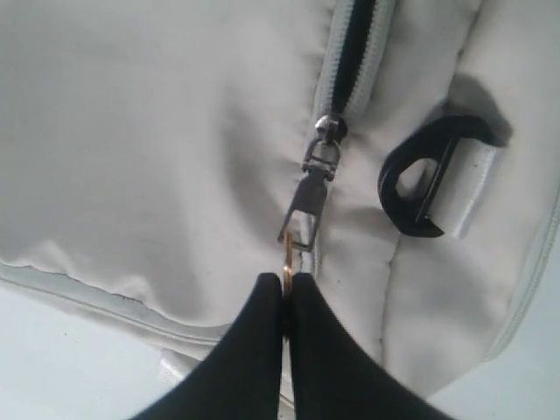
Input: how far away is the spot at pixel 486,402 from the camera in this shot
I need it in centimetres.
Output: I'd say 30.8 cm.
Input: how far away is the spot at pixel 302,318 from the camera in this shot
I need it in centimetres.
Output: I'd say 9.0 cm.
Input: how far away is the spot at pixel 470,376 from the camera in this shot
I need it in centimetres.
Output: I'd say 31.0 cm.
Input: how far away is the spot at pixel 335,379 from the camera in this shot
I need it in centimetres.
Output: I'd say 6.9 cm.
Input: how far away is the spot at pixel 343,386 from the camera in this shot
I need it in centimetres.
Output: I'd say 6.7 cm.
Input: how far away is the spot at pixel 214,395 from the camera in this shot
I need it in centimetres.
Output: I'd say 6.4 cm.
